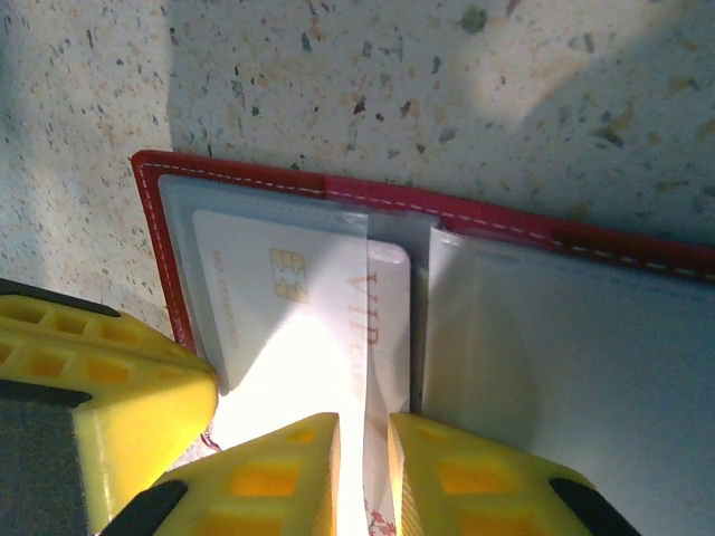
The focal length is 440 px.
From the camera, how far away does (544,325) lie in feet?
0.222

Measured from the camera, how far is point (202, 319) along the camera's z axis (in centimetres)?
11.8

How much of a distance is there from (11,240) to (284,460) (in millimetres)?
218

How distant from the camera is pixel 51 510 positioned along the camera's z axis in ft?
0.303

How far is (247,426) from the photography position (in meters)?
0.130

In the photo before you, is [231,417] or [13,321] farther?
[231,417]

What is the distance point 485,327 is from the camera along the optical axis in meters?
0.073

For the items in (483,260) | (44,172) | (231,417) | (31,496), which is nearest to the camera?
(483,260)

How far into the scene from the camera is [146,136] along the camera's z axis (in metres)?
0.116

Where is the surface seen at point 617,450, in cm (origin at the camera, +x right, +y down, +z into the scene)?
(4.1, 2.8, 6.8)

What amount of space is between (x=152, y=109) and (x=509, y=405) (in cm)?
10.7

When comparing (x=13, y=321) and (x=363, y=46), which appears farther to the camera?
(x=13, y=321)

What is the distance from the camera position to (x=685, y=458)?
63mm

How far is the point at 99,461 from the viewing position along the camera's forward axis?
0.093m

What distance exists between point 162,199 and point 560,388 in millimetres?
97

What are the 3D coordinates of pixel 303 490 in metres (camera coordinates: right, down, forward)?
(-0.008, 0.031, 0.061)

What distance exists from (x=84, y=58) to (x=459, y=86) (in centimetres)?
10.9

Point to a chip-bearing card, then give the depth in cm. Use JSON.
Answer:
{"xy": [279, 302], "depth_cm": 9.9}
